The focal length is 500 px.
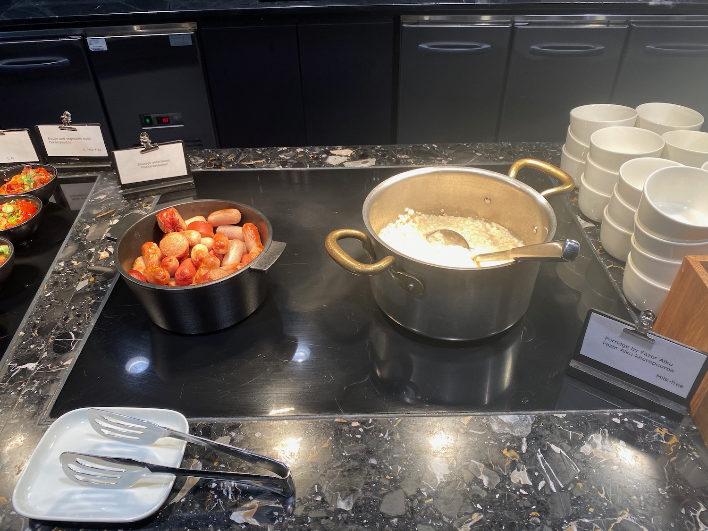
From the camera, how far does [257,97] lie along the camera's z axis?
2486 millimetres

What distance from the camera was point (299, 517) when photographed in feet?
2.12

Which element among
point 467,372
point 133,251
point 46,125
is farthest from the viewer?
point 46,125

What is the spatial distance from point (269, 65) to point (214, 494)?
2156mm

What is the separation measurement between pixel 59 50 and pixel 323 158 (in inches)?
65.5

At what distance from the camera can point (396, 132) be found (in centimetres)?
262

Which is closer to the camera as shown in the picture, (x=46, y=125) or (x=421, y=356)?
(x=421, y=356)

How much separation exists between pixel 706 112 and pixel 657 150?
193 cm

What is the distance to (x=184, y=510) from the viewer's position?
0.65 metres

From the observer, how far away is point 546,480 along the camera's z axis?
678 mm

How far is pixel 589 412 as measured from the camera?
2.50ft

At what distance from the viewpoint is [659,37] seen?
2.28 meters

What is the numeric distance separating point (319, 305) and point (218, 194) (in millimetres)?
512

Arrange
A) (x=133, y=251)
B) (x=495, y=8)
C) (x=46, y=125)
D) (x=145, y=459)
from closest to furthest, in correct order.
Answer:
1. (x=145, y=459)
2. (x=133, y=251)
3. (x=46, y=125)
4. (x=495, y=8)

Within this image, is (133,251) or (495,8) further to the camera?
(495,8)

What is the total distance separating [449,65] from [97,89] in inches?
67.1

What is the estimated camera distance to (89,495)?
66 cm

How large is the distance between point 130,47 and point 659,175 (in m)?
2.26

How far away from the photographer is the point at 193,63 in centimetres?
236

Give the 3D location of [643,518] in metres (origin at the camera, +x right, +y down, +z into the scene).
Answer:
(0.37, 0.32, 0.63)

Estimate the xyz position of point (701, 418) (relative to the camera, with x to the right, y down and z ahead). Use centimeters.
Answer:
(51, 22, 73)

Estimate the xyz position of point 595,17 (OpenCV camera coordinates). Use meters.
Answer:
(1.09, -1.12, 2.25)

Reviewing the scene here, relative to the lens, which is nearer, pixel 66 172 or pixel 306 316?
pixel 306 316
